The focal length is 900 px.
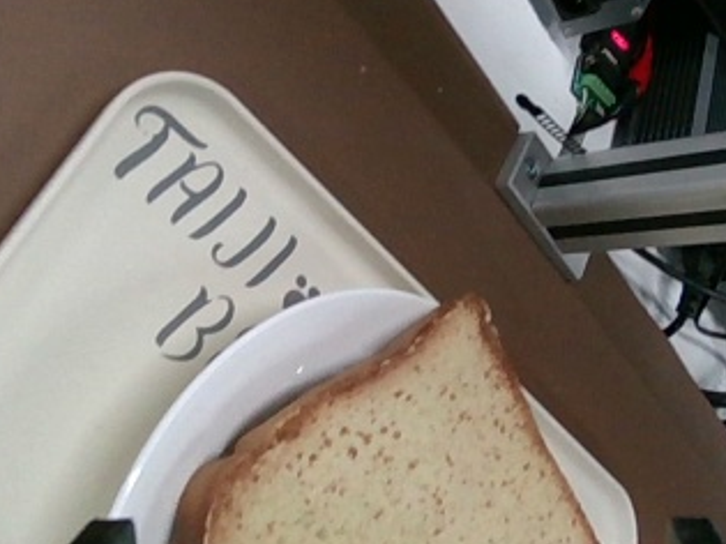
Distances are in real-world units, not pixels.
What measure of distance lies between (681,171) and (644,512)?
231 millimetres

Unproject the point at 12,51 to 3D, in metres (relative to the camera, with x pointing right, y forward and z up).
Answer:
(-0.106, 0.280, 0.068)

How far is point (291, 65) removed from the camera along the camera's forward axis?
0.358 m

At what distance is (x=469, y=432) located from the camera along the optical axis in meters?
0.329

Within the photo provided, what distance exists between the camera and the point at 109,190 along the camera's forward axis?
299 millimetres

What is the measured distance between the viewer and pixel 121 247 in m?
0.301

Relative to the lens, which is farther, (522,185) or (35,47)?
(522,185)

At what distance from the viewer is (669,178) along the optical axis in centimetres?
40.5

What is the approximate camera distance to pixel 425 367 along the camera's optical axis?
0.325 m

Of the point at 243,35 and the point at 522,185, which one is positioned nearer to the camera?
the point at 243,35

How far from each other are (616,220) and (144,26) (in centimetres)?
24.1

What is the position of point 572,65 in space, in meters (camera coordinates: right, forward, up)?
(0.126, 0.519, 0.124)

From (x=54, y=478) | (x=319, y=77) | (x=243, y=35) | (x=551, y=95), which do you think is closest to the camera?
(x=54, y=478)

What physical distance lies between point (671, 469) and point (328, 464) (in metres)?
0.340

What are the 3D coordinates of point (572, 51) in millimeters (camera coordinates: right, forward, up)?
(126, 520, 132)

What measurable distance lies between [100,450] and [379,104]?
18.5 cm

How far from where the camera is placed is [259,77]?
347 mm

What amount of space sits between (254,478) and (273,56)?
6.41 inches

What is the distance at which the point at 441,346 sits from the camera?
33.1 centimetres

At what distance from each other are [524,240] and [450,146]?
7.3cm

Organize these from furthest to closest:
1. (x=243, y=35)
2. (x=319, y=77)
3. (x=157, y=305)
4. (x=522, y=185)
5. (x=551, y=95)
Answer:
(x=551, y=95) > (x=522, y=185) > (x=319, y=77) > (x=243, y=35) > (x=157, y=305)

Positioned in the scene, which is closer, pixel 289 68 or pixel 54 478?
pixel 54 478

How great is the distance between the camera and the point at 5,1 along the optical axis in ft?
0.915
